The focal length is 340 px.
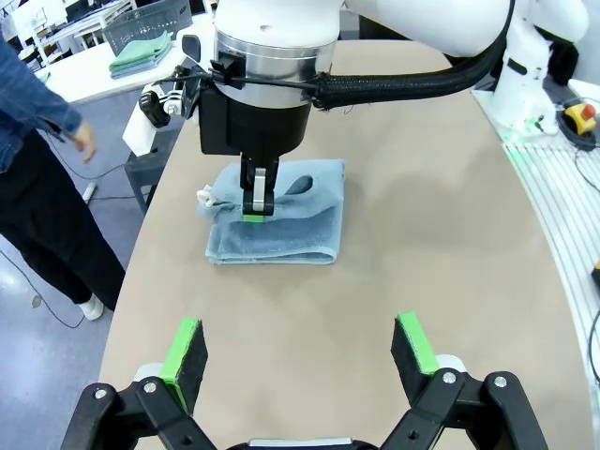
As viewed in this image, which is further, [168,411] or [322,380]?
[322,380]

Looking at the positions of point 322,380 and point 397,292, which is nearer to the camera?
point 322,380

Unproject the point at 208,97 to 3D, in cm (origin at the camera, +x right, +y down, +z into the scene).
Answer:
(-6.9, -10.2, 23.9)

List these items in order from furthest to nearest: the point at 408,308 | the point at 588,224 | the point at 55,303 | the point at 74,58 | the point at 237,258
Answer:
1. the point at 55,303
2. the point at 74,58
3. the point at 588,224
4. the point at 237,258
5. the point at 408,308

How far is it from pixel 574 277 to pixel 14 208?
1.311 metres

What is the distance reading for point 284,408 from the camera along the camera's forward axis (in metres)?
0.315

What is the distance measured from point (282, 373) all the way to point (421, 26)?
34.5 cm

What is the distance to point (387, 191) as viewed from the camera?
47.6cm

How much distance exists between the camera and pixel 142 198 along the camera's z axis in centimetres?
144.6

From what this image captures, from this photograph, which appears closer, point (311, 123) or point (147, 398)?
point (147, 398)

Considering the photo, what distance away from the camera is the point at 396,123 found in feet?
1.874

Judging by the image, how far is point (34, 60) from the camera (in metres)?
2.671

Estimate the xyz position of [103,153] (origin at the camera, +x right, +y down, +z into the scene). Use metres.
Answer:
(-1.448, -0.578, 2.190)

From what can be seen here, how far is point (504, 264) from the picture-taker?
0.384m

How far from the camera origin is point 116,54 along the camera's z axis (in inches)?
40.46

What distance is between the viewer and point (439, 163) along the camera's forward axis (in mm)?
502

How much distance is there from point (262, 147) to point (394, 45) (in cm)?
72.1

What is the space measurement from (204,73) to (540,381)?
0.457m

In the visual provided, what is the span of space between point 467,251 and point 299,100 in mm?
301

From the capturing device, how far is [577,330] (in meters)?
0.434

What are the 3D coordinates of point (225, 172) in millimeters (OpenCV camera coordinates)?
(-114, -90, 513)

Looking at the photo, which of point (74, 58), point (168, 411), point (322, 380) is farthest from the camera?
point (74, 58)

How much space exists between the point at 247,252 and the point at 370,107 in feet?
1.226
